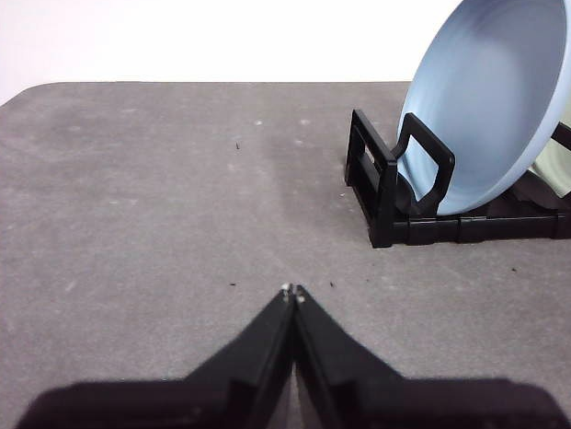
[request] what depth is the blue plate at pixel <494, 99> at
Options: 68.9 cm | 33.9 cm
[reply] 33.9 cm
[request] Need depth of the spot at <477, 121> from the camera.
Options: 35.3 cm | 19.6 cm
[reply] 35.3 cm
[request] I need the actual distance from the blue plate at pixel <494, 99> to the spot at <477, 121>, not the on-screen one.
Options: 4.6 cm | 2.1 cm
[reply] 2.1 cm
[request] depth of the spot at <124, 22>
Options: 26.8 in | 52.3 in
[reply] 26.8 in
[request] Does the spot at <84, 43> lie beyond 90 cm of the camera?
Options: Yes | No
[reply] No
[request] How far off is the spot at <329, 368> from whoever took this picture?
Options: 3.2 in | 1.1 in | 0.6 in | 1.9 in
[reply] 3.2 in
